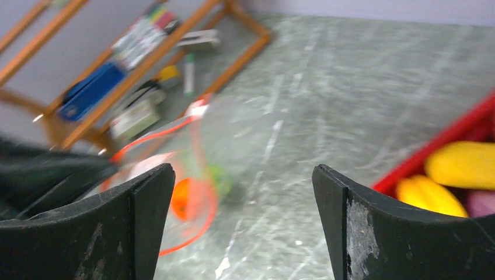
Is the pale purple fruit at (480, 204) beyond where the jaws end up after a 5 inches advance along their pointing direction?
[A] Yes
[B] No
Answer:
[B]
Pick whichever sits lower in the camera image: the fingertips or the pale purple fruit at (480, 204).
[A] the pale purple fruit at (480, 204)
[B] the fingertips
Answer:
[A]
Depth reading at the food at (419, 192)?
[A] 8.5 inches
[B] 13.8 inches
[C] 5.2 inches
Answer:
[B]
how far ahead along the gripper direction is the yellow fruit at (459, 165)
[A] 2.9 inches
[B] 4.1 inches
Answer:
[B]
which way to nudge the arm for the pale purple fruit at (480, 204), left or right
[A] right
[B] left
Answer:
[A]
